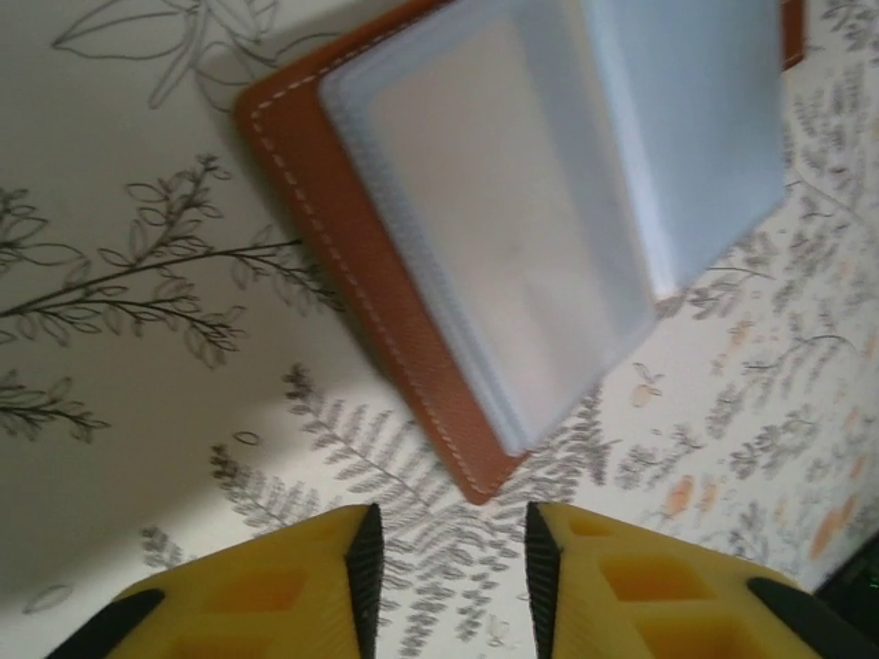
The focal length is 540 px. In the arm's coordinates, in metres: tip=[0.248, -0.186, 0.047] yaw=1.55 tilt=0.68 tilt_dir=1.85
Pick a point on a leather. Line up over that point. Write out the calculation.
Leather: pixel (282, 122)
Going straight down, the gripper lands at: (365, 457)
Offset right in the image ≈ -0.016 m
Offset up in the image ≈ 0.069 m
Image right, in the arm's axes = (cos(yaw), sin(yaw)) = (cos(1.55), sin(1.55)) = (0.021, 1.000)
Image up, in the arm's axes = (-sin(yaw), cos(yaw)) = (-1.000, 0.021)
Move = offset right × image right + offset up × image up = -0.016 × (0.021, 1.000) + 0.069 × (-1.000, 0.021) = (-0.069, -0.015) m
Goal = tip + move = (0.248, -0.186) + (-0.069, -0.015) = (0.179, -0.201) m
Distance to move = √((-0.069)² + (-0.015)²) = 0.071 m
Already lined up (within 0.02 m)? 0.071 ≥ 0.02, so no
